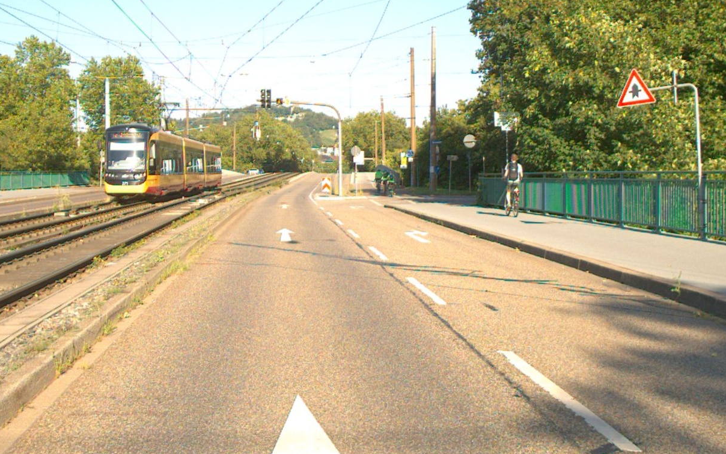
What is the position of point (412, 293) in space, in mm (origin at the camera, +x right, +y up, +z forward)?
(633, -805, 12553)

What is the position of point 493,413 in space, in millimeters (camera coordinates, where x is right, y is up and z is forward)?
(840, -1146, 6425)

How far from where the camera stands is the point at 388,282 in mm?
13695

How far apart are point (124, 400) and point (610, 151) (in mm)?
29580

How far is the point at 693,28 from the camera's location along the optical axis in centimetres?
4123

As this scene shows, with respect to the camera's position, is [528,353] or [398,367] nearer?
[398,367]

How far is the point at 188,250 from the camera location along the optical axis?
17.7 m

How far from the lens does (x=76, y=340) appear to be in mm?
8002

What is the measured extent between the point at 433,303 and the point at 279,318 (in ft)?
7.03

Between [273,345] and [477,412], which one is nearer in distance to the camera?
[477,412]

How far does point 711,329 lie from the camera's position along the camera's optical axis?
1006 centimetres

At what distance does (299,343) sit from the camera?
878 cm

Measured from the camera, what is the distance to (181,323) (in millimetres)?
9833

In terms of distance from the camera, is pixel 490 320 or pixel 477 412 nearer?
pixel 477 412

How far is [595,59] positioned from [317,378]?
87.0 ft

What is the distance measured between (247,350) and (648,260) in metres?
8.94

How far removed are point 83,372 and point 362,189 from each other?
177 feet

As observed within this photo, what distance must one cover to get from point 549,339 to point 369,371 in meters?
2.37

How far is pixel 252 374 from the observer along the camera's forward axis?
7551 millimetres

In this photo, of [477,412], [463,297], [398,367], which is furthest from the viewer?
[463,297]

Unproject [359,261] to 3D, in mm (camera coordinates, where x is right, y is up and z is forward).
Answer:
(-74, -578, 16976)

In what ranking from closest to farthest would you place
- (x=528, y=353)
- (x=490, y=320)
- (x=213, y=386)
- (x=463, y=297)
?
1. (x=213, y=386)
2. (x=528, y=353)
3. (x=490, y=320)
4. (x=463, y=297)

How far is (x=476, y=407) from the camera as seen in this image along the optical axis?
6.55 m
